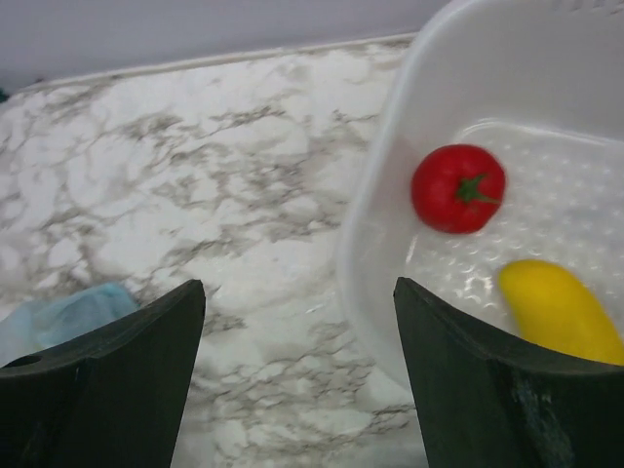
<question>Which word, left or right, makes 'the yellow fruit near [558, 310] is not to the ___ of the gripper' true from the camera's view?</question>
<answer>left</answer>
<question>For someone standing behind the camera and looking the same way, is the yellow fruit near [558, 310] to their right or left?</question>
<answer>right</answer>
